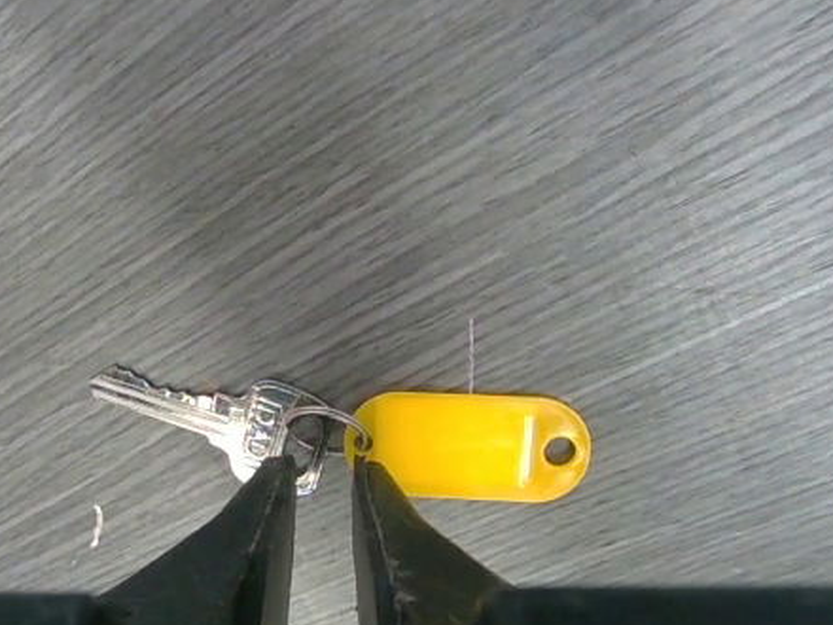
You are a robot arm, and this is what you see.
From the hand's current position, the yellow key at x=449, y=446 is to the right.
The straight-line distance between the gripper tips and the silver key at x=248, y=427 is two centimetres.
